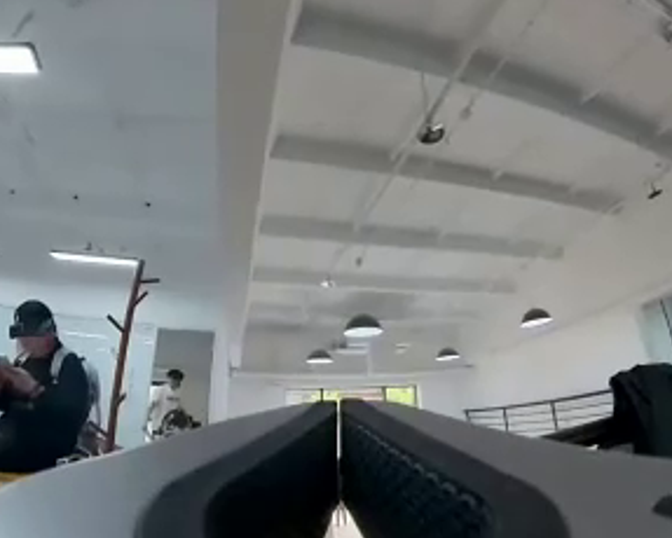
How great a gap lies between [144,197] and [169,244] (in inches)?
57.51

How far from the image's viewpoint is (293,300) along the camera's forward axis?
703.2 centimetres

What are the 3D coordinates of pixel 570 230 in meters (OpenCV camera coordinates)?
(4.323, -0.645, 5.819)

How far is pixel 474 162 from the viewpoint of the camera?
4.135m

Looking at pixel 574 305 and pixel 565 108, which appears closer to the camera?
pixel 565 108

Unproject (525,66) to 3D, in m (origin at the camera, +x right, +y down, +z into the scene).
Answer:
(1.750, -1.826, 2.699)

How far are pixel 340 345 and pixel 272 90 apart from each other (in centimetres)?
680.8

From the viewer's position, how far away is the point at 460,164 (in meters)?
4.184

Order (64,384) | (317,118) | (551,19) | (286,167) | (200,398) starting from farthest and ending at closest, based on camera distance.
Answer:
(200,398), (286,167), (317,118), (551,19), (64,384)

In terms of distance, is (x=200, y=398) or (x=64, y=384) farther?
(x=200, y=398)

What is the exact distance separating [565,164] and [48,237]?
7929 mm

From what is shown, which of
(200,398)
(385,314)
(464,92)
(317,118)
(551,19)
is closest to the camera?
(551,19)

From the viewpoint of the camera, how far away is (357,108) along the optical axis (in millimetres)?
3302

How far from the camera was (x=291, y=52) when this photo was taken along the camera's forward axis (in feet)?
8.705

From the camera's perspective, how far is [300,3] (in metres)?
2.173

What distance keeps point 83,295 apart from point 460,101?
19.639ft

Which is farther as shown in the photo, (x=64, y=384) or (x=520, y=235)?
(x=520, y=235)

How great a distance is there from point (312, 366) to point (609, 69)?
6872mm

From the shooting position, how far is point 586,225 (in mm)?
5652

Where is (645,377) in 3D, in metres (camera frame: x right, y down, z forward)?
(1.114, 0.421, 1.033)

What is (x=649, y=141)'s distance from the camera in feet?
11.261

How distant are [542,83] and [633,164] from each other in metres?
2.648

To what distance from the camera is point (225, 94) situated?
1124 millimetres
